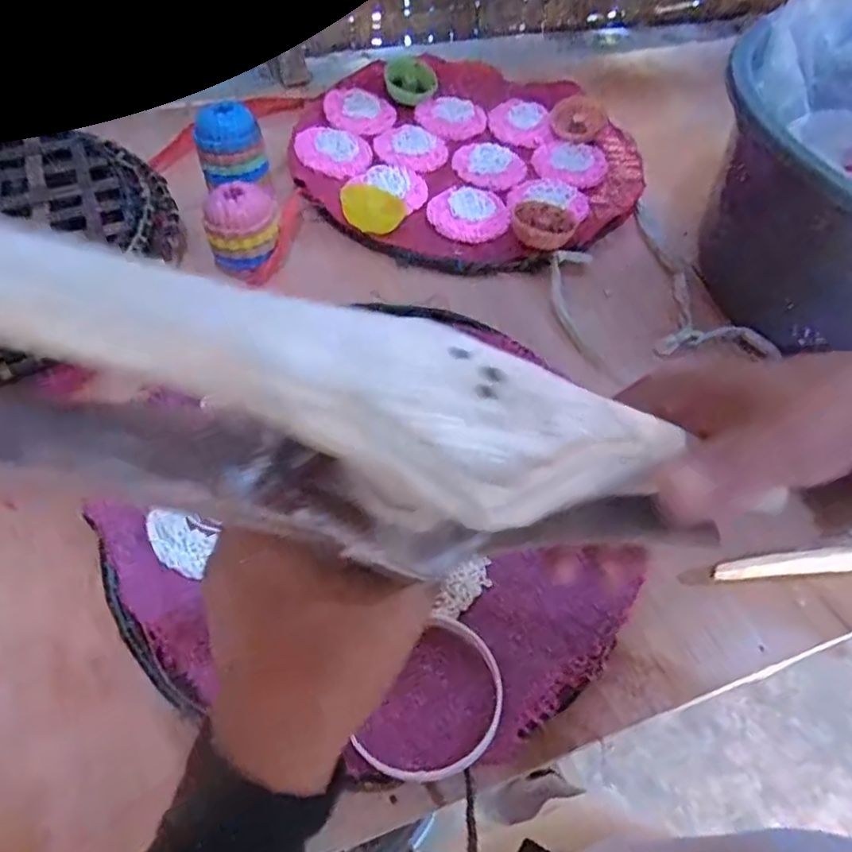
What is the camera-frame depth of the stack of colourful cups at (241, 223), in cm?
53.8
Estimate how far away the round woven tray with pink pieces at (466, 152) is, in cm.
66.1
